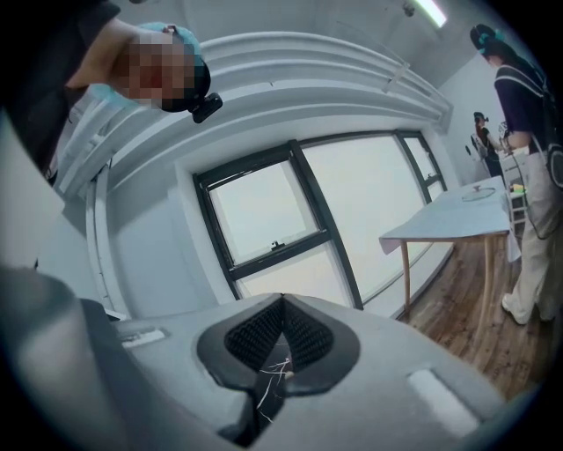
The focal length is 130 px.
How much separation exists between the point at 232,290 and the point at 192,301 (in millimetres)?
327

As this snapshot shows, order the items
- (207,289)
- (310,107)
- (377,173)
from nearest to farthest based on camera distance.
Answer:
(207,289) < (310,107) < (377,173)

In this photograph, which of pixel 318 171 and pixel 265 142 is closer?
pixel 265 142

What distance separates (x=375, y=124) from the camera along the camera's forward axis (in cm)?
115.0

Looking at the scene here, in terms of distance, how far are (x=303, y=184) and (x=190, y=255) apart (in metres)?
0.999

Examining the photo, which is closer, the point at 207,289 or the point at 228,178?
the point at 207,289

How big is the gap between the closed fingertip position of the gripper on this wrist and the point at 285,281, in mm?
1045

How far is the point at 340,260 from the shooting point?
1.043m

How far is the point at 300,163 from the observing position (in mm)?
1082

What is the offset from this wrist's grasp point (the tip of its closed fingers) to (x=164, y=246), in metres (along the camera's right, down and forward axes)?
(-0.747, 0.073, 0.568)

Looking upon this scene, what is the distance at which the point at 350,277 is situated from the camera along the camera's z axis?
1039 mm

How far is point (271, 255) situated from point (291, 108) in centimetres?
119.6

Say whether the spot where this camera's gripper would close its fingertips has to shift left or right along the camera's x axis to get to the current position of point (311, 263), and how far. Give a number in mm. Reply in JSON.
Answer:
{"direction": "right", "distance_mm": 256}

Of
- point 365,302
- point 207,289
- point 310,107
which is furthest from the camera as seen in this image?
point 365,302

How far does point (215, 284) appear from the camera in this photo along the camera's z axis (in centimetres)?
73.1

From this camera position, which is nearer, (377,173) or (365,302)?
(365,302)

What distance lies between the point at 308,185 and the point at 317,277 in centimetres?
79.7

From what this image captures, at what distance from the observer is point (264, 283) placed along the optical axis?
3.445ft

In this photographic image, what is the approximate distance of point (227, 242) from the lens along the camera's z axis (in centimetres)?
105.4

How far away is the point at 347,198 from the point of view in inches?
47.03

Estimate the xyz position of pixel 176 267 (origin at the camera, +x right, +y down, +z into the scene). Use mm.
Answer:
(-653, 251, 669)

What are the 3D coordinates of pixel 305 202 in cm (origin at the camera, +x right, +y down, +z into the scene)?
(20.4, -21.6, 116.2)

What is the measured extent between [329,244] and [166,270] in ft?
4.059

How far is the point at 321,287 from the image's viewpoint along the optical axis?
43.21 inches

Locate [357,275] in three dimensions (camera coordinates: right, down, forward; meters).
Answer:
(0.722, 0.472, 1.144)

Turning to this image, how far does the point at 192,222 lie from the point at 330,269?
1.146 meters

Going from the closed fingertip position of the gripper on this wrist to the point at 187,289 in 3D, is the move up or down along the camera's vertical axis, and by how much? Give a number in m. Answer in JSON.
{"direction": "down", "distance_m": 0.329}
